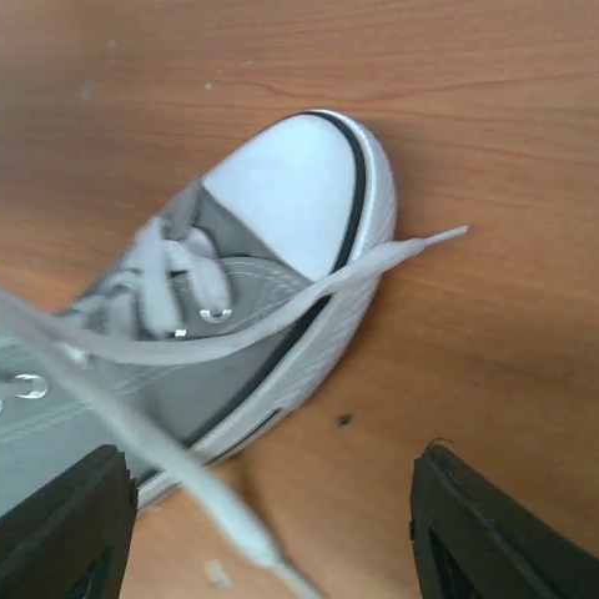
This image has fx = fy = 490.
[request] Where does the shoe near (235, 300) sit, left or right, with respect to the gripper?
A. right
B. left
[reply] B. left
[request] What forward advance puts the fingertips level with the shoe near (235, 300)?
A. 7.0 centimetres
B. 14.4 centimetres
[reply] A. 7.0 centimetres
